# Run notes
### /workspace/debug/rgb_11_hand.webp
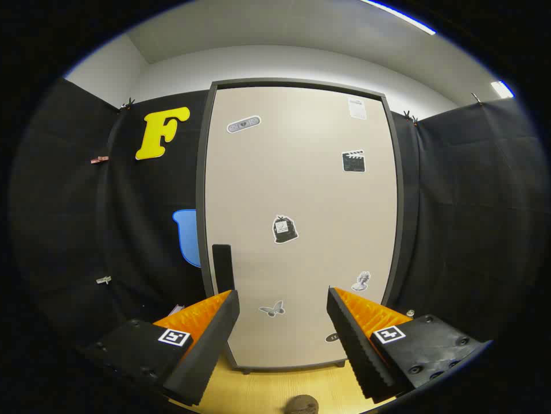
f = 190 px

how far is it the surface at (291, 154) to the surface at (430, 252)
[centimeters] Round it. 102 cm
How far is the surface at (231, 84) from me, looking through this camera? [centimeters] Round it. 29 cm
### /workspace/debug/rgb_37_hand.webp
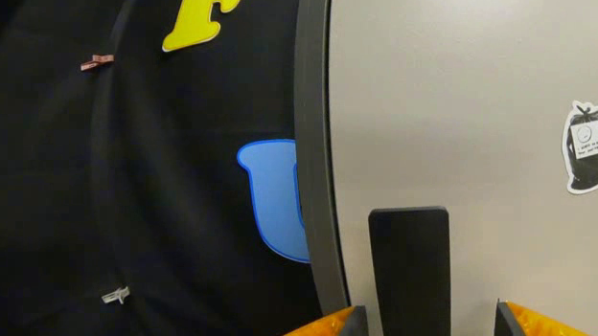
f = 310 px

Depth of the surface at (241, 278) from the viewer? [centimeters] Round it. 67 cm
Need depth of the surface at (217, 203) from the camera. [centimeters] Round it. 68 cm
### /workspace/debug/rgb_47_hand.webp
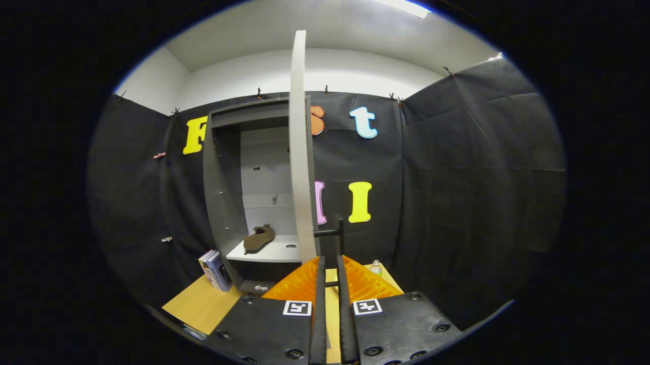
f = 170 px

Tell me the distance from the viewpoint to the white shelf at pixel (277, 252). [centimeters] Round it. 57 cm
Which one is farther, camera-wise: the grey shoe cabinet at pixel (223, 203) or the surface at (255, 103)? The grey shoe cabinet at pixel (223, 203)
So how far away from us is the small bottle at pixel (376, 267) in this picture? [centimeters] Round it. 64 cm
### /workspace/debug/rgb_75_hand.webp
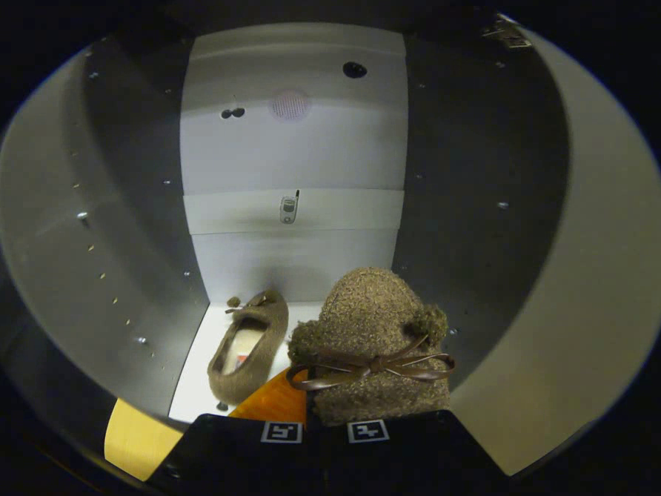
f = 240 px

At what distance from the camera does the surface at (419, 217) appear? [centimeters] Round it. 31 cm
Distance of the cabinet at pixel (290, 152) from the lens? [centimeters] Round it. 32 cm
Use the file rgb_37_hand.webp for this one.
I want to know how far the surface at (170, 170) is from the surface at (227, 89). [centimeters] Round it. 24 cm
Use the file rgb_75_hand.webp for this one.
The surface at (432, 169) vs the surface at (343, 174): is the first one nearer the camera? Yes
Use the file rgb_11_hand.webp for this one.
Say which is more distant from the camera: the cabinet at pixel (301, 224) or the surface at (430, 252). The surface at (430, 252)
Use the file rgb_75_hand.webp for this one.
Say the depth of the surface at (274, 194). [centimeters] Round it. 35 cm
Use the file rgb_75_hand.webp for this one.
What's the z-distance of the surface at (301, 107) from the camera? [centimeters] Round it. 29 cm
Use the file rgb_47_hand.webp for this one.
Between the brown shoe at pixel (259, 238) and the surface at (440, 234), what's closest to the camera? The brown shoe at pixel (259, 238)
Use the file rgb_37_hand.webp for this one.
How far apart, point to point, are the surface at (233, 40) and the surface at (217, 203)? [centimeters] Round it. 41 cm
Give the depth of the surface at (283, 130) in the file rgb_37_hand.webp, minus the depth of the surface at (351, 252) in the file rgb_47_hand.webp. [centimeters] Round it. -45 cm
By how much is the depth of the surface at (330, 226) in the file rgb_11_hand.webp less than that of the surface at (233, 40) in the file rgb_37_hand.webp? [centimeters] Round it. 35 cm
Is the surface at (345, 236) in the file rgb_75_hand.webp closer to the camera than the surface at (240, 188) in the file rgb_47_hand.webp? Yes
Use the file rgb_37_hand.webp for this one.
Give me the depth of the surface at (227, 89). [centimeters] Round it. 67 cm
